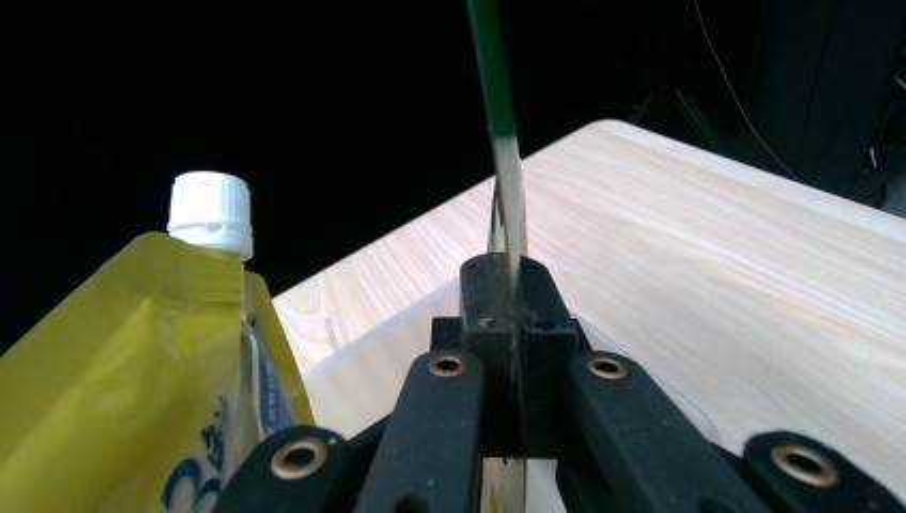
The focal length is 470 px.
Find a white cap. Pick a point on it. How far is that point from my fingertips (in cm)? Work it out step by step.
Where the fingertips would meet: at (489, 283), depth ~ 11.2 cm
White cap: at (210, 212), depth ~ 11.9 cm
Ahead = object depth - fingertip depth = 11.9 - 11.2 = 0.7 cm
Right of the fingertips ~ -7.1 cm
Down from the fingertips ~ -1.8 cm
Total distance = sqrt(ahead**2 + right**2 + down**2) = sqrt(0.7**2 + (-7.1)**2 + (-1.8)**2) = 7.4 cm
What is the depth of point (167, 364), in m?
0.092
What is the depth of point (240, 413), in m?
0.100
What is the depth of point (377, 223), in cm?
90.5
